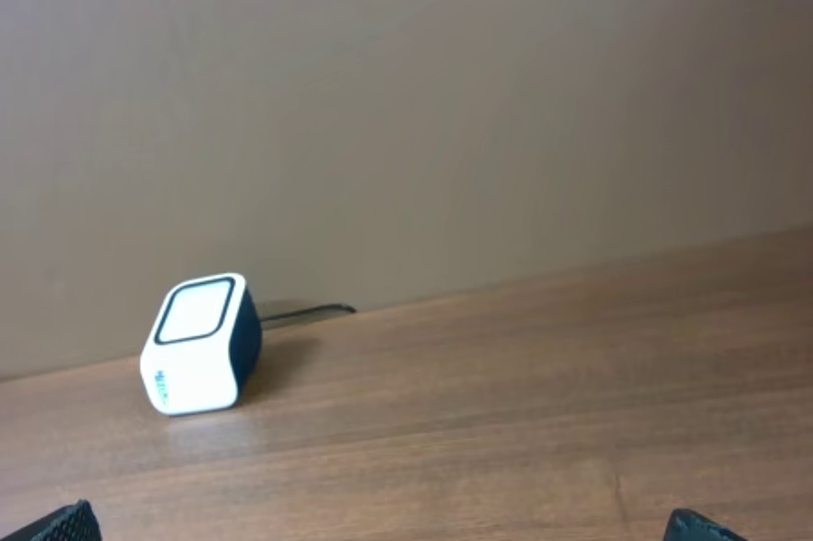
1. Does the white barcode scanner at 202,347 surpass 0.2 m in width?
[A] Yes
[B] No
[B]
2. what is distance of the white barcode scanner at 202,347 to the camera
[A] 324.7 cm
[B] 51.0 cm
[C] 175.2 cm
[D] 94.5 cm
[B]
